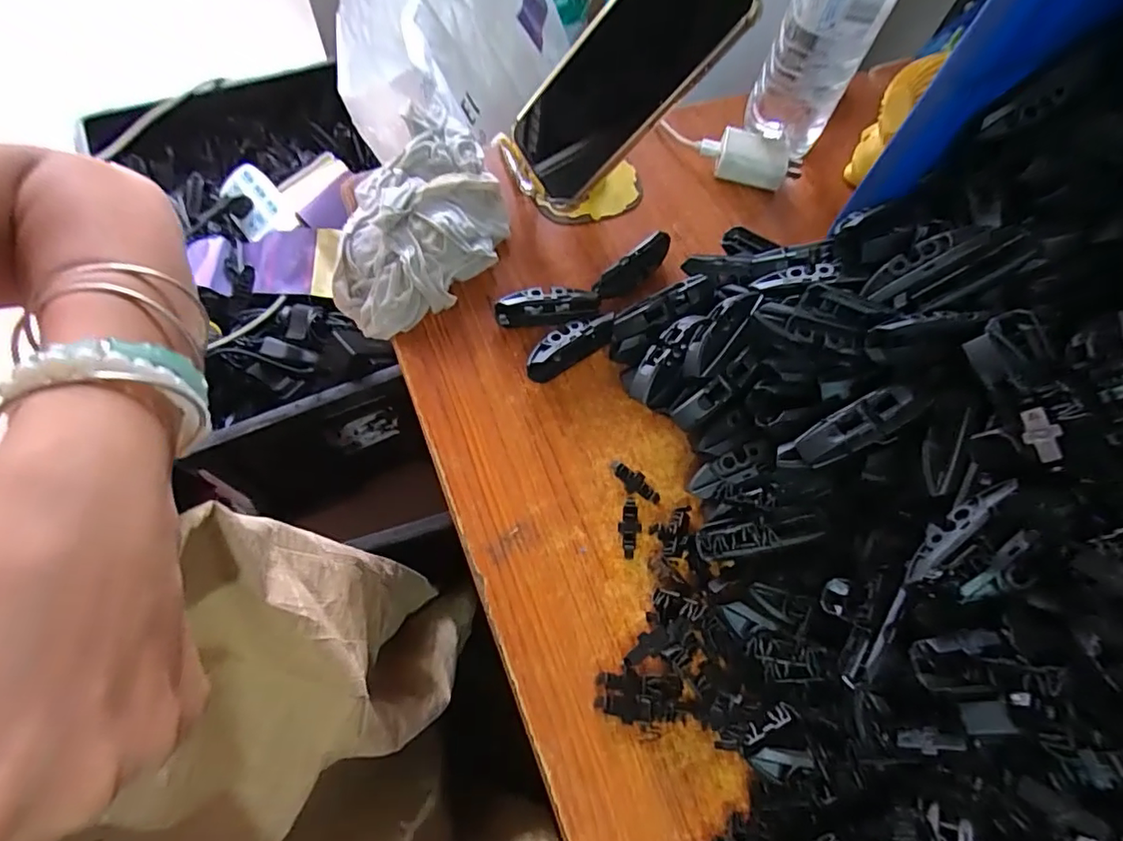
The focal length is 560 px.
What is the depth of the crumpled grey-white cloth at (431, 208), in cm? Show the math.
Edge pixels: (479, 143), (356, 326)
Real size ≈ 15.6 cm
Size in pixels = sqrt((479 - 356)^2 + (326 - 143)^2) = 220 px
Distance = focal length * real size / size in pixels = 560 * 15.6 / 220 = 39.7 cm
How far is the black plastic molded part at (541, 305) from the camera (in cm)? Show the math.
Edge pixels: (493, 308), (600, 302)
Real size ≈ 7.3 cm
Size in pixels = sqrt((600 - 493)^2 + (308 - 302)^2) = 107 px
Distance = focal length * real size / size in pixels = 560 * 7.3 / 107 = 38.2 cm
